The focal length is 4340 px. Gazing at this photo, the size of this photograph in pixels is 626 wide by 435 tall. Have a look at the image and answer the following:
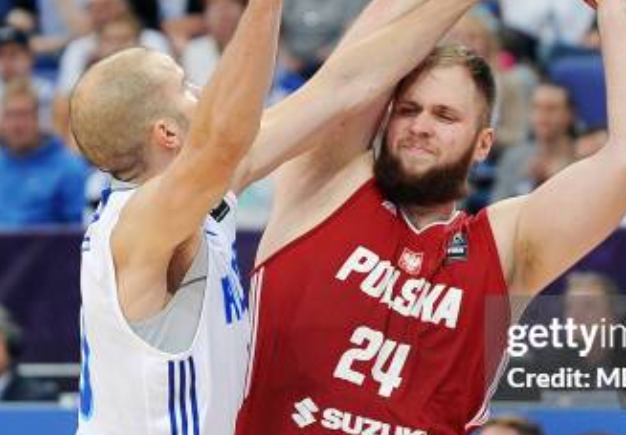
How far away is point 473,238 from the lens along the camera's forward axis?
11276mm

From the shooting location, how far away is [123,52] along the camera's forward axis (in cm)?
1061

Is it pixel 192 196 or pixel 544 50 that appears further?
pixel 544 50

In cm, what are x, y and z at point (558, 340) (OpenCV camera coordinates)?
(78, 39, 1373)

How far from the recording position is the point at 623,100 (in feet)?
35.2

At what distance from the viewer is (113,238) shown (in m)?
10.2

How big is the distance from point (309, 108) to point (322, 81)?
83 millimetres

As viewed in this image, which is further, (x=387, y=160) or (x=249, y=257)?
(x=249, y=257)

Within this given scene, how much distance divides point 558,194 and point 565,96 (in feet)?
35.9

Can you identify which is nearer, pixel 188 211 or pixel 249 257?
pixel 188 211

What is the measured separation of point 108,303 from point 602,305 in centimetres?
417

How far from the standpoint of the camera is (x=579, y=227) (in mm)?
10935

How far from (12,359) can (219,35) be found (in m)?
6.16

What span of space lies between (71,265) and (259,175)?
963cm

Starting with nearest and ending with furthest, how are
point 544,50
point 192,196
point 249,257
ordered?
point 192,196 → point 249,257 → point 544,50

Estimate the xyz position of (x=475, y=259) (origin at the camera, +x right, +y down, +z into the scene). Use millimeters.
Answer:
(420, 109, 11199)

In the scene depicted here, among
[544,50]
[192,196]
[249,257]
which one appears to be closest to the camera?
[192,196]

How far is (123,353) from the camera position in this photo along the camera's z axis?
1033cm

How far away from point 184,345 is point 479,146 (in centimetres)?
126

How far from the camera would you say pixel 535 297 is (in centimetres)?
1260

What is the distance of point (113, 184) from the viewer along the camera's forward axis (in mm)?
10739

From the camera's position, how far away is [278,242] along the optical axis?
11.5 m

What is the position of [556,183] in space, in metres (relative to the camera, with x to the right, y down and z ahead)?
(0.62, -0.09, 11.10)
